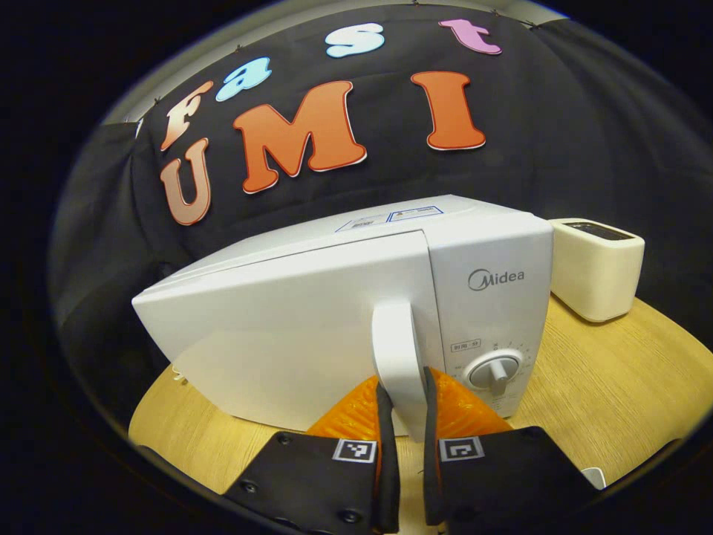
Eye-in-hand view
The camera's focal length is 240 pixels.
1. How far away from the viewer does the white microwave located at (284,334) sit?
~5.5 in.
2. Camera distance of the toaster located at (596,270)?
~8.1 in.
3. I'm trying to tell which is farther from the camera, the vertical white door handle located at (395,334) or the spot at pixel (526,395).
The spot at pixel (526,395).
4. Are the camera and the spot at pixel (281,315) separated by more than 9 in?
Nope.
